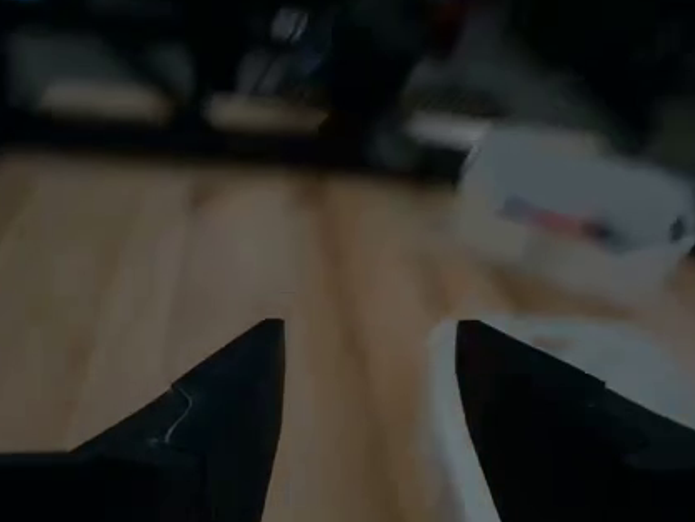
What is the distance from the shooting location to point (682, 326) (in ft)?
1.582

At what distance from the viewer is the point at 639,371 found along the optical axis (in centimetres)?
32.8

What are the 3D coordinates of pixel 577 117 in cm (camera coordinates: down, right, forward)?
(-88.9, 141.9, 338.4)

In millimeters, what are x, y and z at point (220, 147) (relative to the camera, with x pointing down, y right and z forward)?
(-122, -137, 574)

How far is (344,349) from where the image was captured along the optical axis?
1.275 feet

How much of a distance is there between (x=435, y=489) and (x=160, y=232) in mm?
303

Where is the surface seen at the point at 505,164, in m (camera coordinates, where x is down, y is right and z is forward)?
(-0.102, 0.166, 0.577)

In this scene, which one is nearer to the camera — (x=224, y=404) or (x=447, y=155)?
(x=224, y=404)

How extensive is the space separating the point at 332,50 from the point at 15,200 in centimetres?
32.7

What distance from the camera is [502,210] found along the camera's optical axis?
0.475m

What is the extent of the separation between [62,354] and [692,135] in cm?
416.1

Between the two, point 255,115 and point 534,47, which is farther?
point 534,47

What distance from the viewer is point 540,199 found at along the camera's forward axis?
1.916 ft

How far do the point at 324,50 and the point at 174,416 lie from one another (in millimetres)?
531

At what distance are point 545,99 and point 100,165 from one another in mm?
3509

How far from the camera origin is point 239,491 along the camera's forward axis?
0.239ft

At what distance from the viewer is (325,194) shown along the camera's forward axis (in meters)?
0.564

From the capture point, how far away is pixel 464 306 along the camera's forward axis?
45.3 centimetres

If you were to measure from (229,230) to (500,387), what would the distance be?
0.420 metres

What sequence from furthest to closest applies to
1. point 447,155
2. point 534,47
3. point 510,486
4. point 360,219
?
point 534,47
point 447,155
point 360,219
point 510,486

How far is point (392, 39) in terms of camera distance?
1.717ft

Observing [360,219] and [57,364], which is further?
[360,219]

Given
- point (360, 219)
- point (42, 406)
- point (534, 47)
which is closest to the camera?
point (42, 406)
